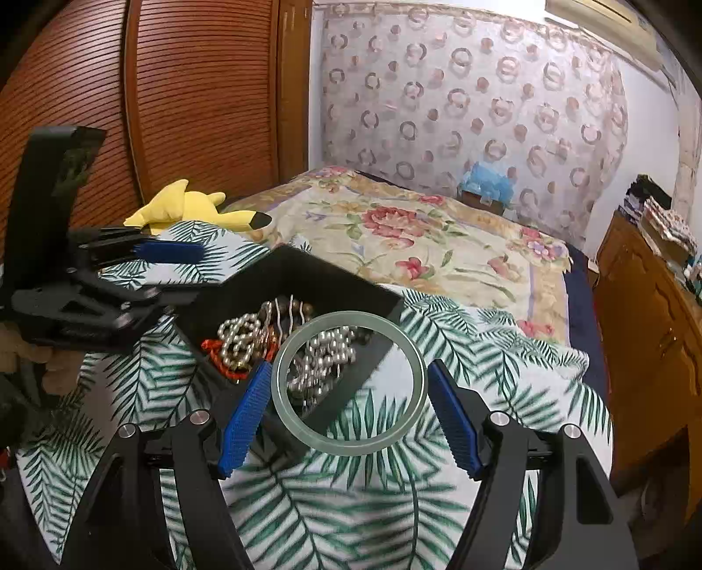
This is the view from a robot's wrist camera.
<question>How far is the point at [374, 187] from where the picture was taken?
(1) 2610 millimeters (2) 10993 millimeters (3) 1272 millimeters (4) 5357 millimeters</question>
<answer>3</answer>
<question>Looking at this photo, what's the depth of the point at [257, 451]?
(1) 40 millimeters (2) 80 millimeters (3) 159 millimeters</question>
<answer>3</answer>
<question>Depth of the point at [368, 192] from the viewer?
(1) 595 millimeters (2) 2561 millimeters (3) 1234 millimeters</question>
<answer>3</answer>
